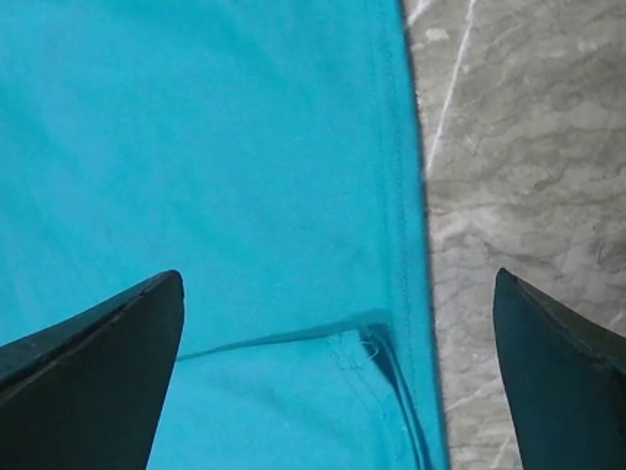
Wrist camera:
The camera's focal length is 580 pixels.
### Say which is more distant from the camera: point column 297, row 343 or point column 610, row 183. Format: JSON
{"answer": "point column 297, row 343"}

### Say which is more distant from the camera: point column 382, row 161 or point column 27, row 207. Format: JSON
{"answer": "point column 27, row 207"}

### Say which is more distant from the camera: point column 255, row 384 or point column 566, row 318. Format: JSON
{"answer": "point column 255, row 384"}

